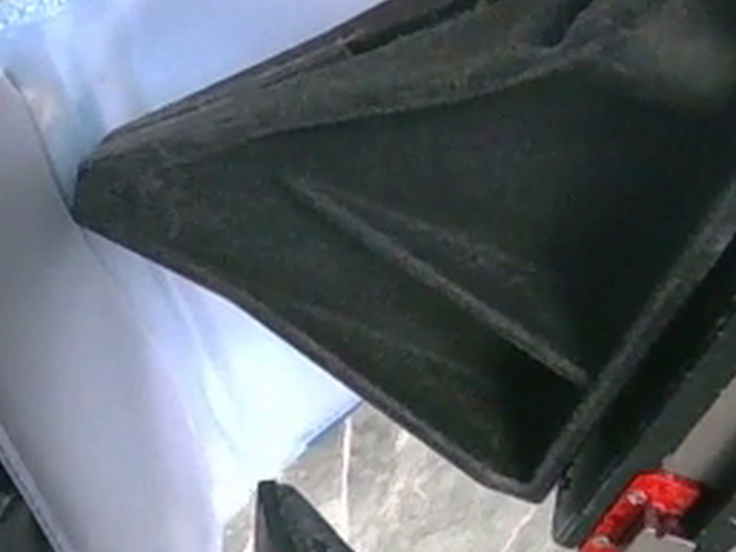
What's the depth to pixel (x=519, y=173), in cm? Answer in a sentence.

Pixel (x=519, y=173) sits 13.8 cm from the camera.

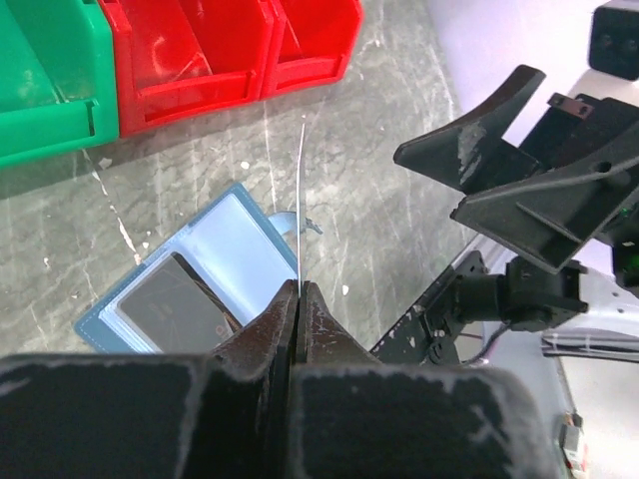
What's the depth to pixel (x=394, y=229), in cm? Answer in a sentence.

Pixel (x=394, y=229) sits 47.8 cm from the camera.

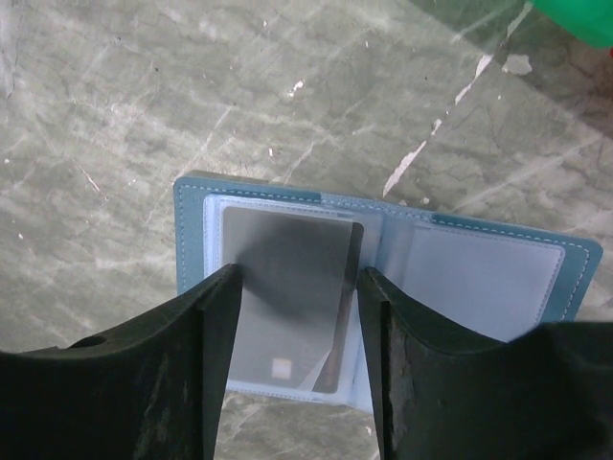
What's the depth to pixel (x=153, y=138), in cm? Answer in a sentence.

Pixel (x=153, y=138) sits 14.8 cm from the camera.

